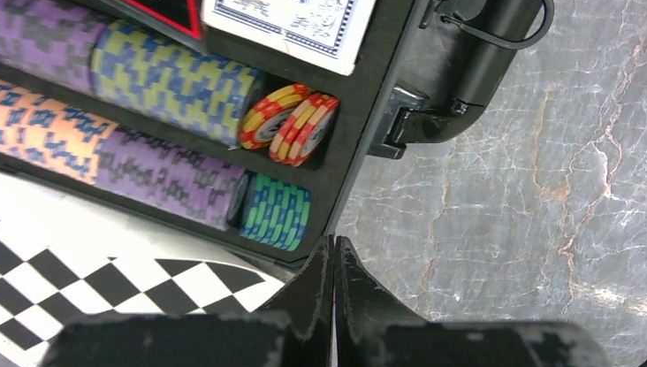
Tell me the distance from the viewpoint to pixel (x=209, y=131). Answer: About 17.5 centimetres.
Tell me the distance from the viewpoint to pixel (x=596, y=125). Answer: About 21.0 centimetres.
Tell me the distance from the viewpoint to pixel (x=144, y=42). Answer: About 16.8 centimetres.
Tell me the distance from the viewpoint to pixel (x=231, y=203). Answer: About 19.6 centimetres.
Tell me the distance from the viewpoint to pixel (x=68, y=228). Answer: About 25.0 centimetres.
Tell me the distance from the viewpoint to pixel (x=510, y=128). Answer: About 21.9 centimetres.
